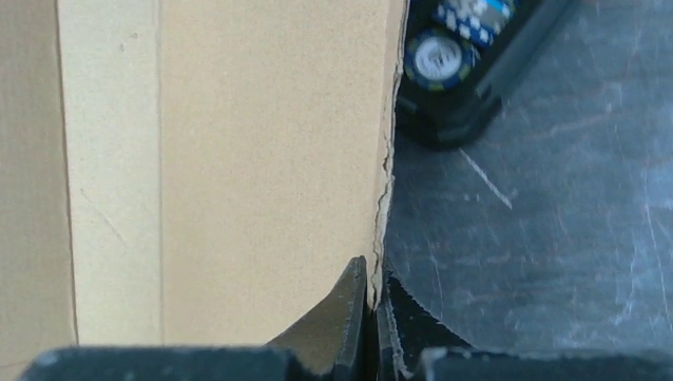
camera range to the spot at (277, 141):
23.1 centimetres
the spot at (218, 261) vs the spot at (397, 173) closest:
The spot at (218, 261)
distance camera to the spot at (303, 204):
22.5 centimetres
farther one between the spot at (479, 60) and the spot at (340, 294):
The spot at (479, 60)
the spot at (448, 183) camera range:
28.9 centimetres
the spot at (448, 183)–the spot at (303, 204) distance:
11.0 centimetres
